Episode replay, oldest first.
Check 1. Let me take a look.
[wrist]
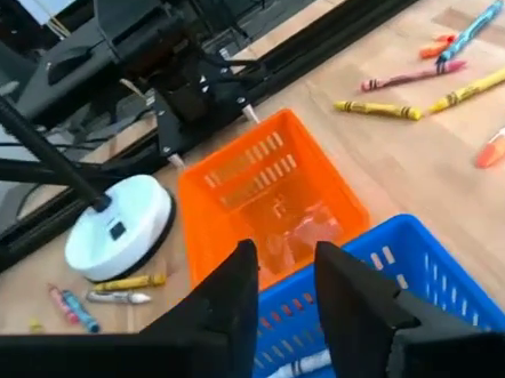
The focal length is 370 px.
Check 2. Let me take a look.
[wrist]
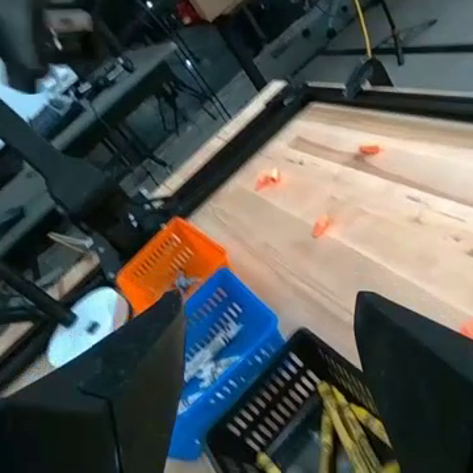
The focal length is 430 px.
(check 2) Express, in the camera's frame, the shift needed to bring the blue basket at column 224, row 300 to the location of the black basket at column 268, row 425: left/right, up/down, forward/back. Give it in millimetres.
right: 37 millimetres, down: 79 millimetres and back: 110 millimetres

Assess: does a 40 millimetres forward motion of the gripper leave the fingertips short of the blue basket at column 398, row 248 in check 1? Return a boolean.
true

